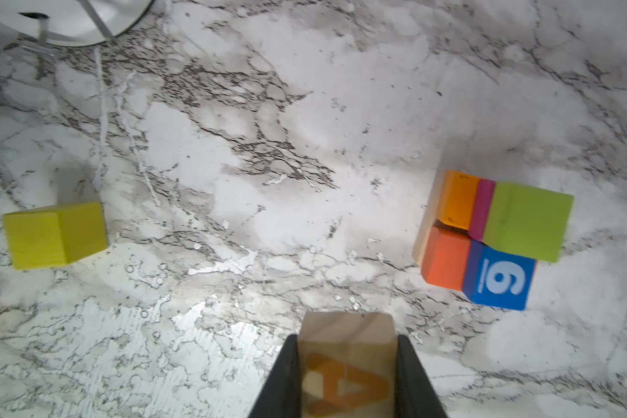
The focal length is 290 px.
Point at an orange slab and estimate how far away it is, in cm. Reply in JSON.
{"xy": [448, 244], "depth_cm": 16.0}
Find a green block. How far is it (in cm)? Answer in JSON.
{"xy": [524, 230], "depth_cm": 13.0}
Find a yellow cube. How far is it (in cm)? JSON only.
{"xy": [52, 235], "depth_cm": 15.7}
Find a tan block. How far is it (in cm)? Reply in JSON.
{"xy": [346, 343], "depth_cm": 8.3}
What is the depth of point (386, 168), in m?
0.185
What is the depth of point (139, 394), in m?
0.200
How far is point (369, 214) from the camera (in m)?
0.188
